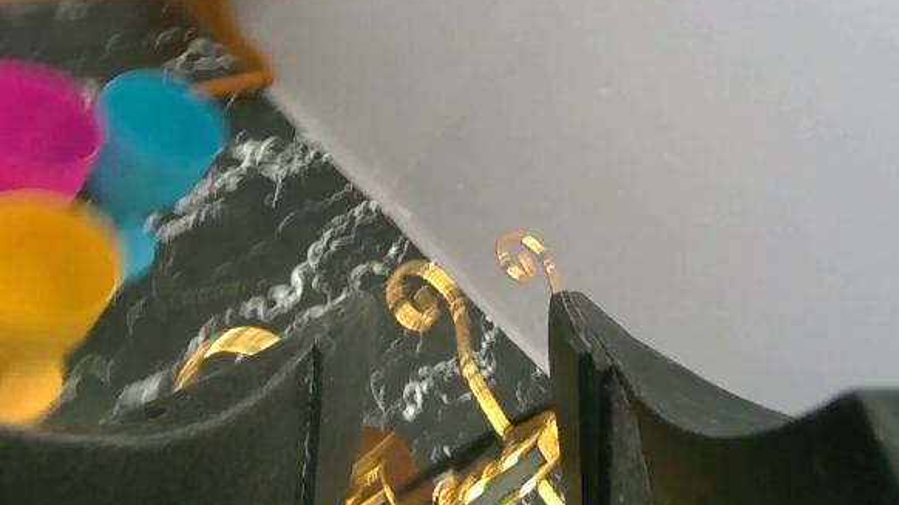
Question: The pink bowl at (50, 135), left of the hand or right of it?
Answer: I'd say left.

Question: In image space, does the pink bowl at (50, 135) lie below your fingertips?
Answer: No.

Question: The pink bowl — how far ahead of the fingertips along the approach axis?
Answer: Close to 24.3 cm.

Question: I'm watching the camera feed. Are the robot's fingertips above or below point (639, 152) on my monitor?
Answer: In the picture, the robot's fingertips are below point (639, 152).

